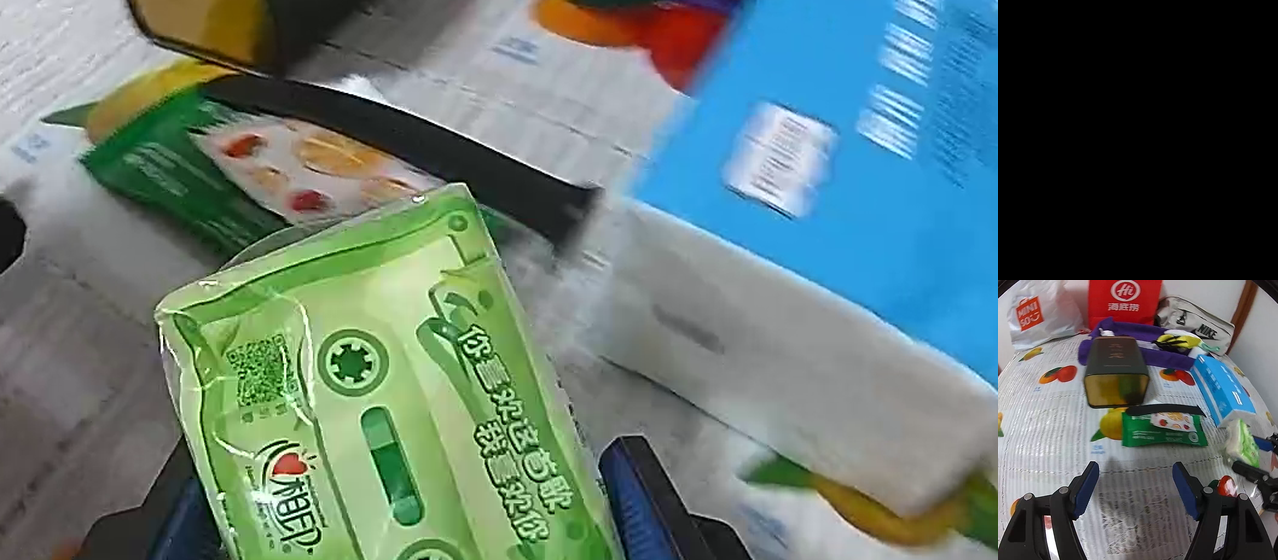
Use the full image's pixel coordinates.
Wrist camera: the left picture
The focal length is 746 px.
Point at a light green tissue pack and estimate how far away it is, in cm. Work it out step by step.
Location: (401, 475)
Endpoints: (221, 535), (567, 407)
Span in pixels = sqrt((567 - 221)^2 + (535 - 407)^2) = 369 px
Actual span: about 5.2 cm
Depth = focal length * actual span / span in pixels = 746 * 5.2 / 369 = 10.5 cm
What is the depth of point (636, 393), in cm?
16.4
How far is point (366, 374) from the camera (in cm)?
10.4
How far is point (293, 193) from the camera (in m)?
0.199
